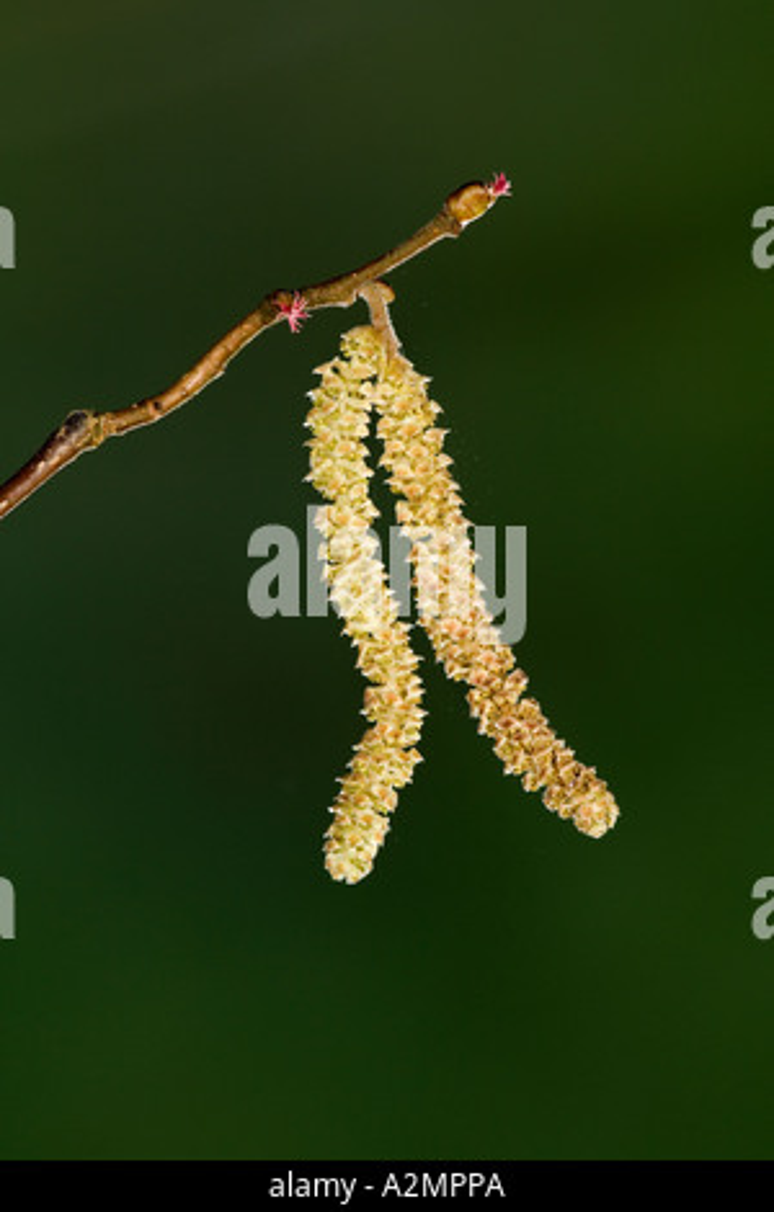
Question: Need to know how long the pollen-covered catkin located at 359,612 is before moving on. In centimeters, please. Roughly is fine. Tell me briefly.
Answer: Physically, the pollen-covered catkin located at 359,612 is about 5 cm in length.

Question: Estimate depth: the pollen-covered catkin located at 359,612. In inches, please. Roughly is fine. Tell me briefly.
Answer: The estimated depth of the pollen-covered catkin located at 359,612 from the camera is 8 in.

